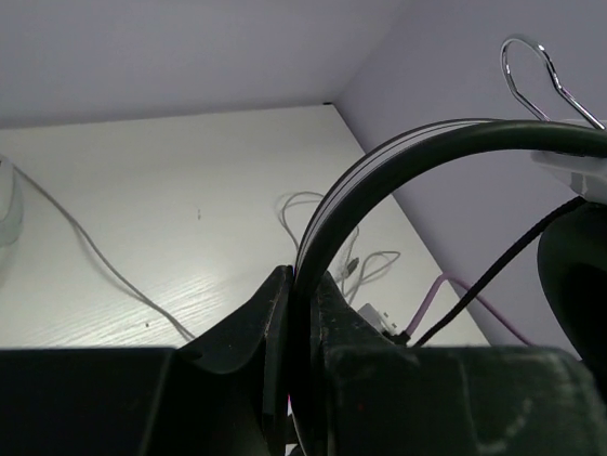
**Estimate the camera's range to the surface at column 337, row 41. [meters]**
0.802 m

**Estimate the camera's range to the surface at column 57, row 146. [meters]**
0.594 m

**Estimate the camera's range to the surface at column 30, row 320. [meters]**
0.473 m

